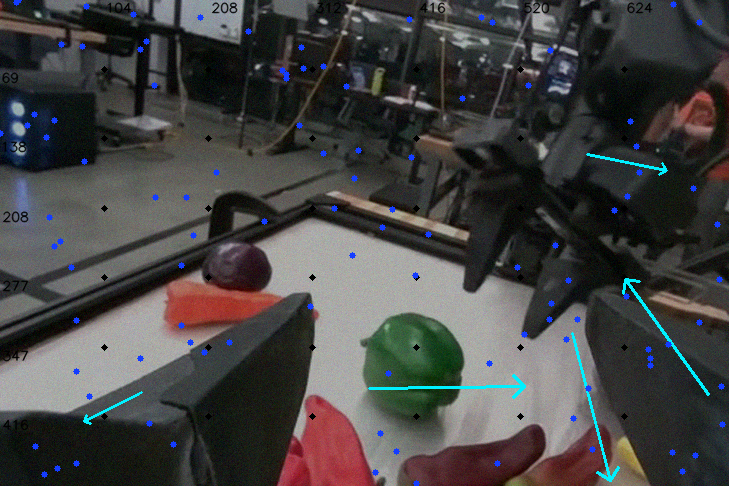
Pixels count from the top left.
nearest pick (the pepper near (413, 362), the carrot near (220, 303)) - The pepper
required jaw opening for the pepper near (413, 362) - 8.4 centimetres
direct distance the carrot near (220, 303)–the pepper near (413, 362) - 19.8 centimetres
